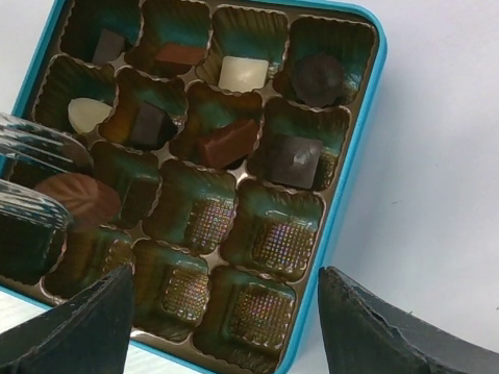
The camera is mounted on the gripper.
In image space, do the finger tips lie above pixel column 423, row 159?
no
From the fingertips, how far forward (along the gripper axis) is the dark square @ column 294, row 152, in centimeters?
9.7 cm
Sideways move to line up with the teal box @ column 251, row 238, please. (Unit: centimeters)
right 1.4 cm
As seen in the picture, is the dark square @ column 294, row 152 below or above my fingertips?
above
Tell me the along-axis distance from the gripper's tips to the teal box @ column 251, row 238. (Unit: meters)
0.072 m
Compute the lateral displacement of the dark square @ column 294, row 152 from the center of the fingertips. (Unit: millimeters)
right 36 mm
